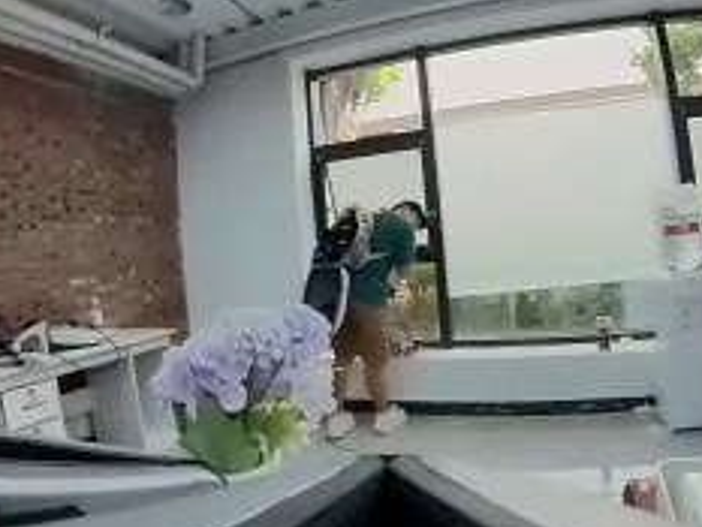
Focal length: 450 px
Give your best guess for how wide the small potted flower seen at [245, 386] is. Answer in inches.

About 4.9 inches

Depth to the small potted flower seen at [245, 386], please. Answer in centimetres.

About 28.5 centimetres

